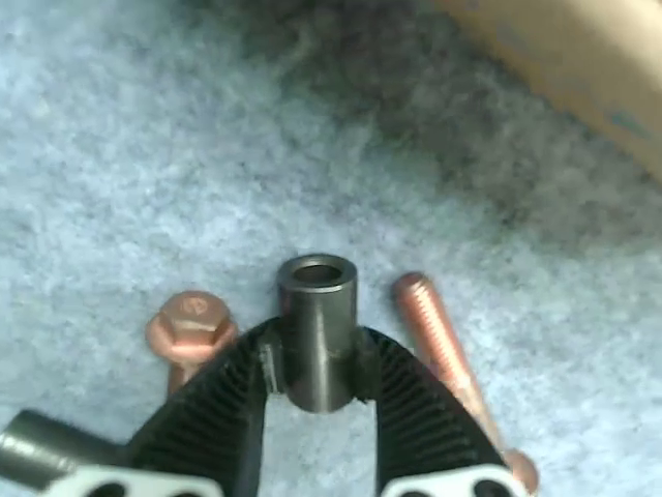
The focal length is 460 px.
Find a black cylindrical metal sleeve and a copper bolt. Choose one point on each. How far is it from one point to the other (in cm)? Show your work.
Black cylindrical metal sleeve: at (329, 320), depth ≈ 10.0 cm
Copper bolt: at (193, 325), depth ≈ 10.8 cm
Offset in the image plane ≈ 3.2 cm
Depth offset = 10.8 − 10.0 = 0.8 cm
Distance = √(offset in the image plane² + depth offset²) = √(3.2² + 0.8²) = 3.3 cm
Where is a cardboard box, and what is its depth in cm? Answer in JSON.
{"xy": [587, 54], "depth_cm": 5.1}
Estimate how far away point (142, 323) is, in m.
0.118
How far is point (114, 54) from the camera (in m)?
0.092
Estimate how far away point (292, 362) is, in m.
0.106
